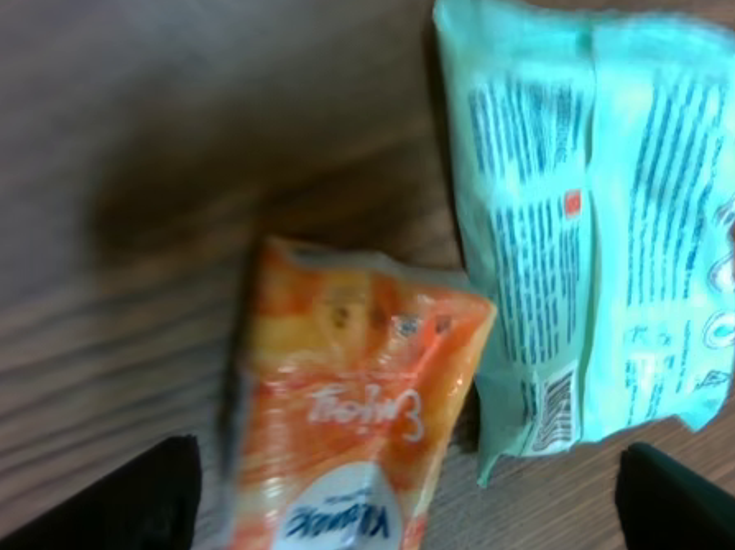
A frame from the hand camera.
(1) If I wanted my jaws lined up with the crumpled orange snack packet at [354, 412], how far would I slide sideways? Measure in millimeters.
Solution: That's 13 mm to the left.
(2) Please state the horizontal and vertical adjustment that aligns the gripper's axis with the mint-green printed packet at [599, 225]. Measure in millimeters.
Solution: Shift 45 mm to the right and 27 mm up.
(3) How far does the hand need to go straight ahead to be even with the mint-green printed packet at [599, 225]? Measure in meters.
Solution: Around 0.052 m to go.
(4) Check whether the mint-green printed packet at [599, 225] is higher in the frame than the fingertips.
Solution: Yes.
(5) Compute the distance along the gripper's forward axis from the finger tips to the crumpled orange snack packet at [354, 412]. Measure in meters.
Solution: Roughly 0.025 m ahead of the tips.
